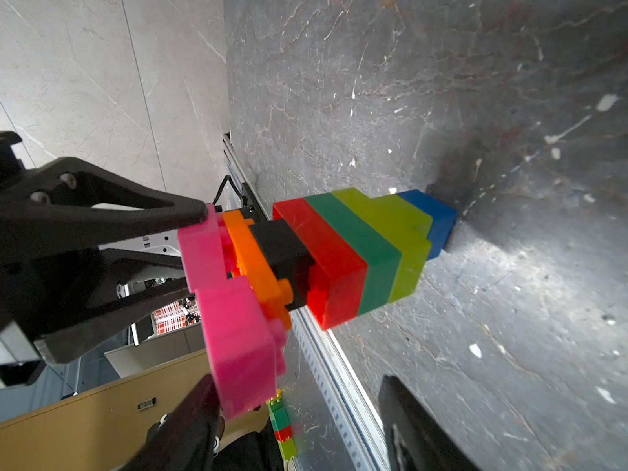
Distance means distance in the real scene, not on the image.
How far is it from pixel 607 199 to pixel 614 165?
0.039ft

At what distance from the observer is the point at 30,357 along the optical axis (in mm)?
115

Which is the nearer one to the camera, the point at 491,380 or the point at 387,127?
the point at 491,380

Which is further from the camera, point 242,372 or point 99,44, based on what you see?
point 99,44

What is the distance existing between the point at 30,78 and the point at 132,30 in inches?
8.34

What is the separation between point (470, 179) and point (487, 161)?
0.041 ft

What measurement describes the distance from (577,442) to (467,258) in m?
0.093

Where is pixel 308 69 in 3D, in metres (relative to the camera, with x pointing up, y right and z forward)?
(0.164, -0.007, 0.282)

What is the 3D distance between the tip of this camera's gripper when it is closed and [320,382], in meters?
0.362

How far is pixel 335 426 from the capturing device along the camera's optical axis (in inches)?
15.64

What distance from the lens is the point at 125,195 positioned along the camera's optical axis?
0.137 m

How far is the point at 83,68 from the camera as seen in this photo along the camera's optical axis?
0.517 meters

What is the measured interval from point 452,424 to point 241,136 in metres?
0.564

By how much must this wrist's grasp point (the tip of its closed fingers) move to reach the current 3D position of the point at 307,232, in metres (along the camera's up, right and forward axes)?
(0.052, -0.001, 0.048)

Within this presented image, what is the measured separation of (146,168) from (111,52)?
0.246 metres

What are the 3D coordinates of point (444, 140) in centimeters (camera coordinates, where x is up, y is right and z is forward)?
(5.4, 7.9, 16.3)

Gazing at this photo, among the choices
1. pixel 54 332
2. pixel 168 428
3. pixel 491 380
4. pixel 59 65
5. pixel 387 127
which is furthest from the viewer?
pixel 59 65

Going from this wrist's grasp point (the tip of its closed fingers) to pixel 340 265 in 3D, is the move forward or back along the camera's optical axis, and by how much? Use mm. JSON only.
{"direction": "forward", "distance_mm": 28}

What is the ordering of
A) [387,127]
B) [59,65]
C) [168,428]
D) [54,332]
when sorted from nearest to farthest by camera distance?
1. [168,428]
2. [54,332]
3. [387,127]
4. [59,65]

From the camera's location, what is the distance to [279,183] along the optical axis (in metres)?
0.423

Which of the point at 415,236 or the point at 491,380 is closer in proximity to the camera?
the point at 415,236

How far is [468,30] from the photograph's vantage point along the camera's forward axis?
140 mm

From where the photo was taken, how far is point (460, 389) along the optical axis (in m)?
0.188

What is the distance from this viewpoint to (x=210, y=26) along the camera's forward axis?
0.574 metres

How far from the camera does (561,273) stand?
126 millimetres

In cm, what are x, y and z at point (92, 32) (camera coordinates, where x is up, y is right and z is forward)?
(36.6, -42.8, 49.4)

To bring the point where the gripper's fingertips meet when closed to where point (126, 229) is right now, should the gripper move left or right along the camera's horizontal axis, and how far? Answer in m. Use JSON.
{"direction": "left", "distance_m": 0.081}
